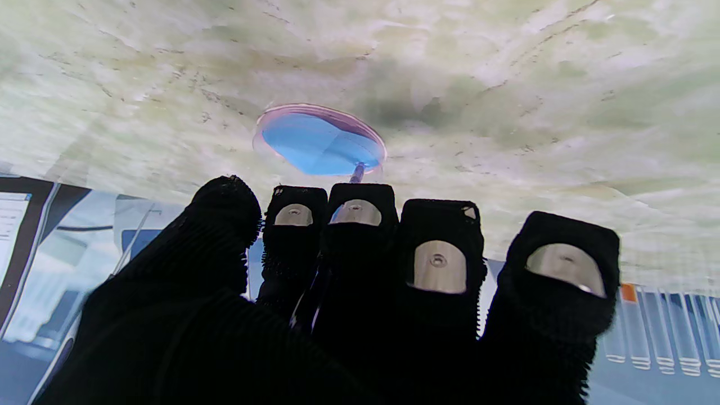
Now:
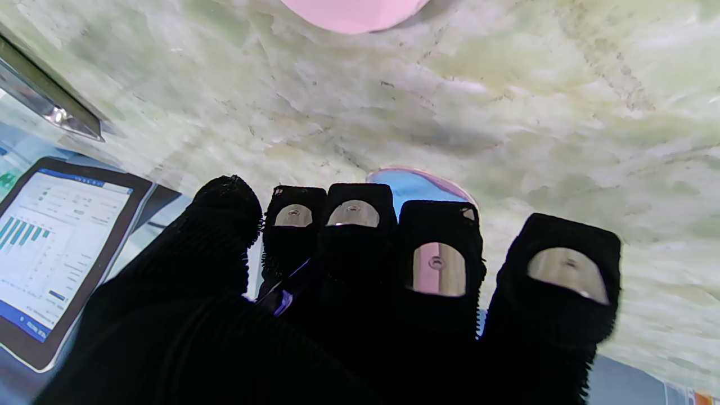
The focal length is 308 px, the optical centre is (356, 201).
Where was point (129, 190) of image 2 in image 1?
[27, 195]
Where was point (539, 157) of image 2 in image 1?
[419, 61]
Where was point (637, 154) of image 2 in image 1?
[514, 37]
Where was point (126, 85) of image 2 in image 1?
out of view
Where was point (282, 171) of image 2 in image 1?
[165, 135]
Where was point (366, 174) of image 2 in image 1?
[254, 122]
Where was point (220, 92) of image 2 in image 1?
[38, 41]
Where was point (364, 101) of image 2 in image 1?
[206, 20]
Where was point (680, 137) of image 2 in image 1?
[553, 4]
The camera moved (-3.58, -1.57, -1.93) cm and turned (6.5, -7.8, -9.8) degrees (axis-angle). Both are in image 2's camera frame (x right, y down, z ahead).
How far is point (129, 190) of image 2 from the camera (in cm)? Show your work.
Match in image 1: (27, 195)
Lens distortion: too large to triangulate
Depth by eye ~ 68.1 cm
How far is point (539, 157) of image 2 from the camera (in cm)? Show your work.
Match in image 1: (419, 61)
Lens distortion: small
Corrected for the turn = (419, 61) rotated by (-6.5, 7.8, 9.8) degrees = (481, 112)
Shift in x = 481 - 539 = -58 px
Pixels from centre = 481 - 356 = 125 px
Depth = (focal length * move right - pixels from centre * move ahead) / shift = (308 * (-3.58) - 125 * (-1.93)) / (-58) = (-1102.64 - (-241.25)) / (-58) = -861.39 / (-58) = 14.9 cm
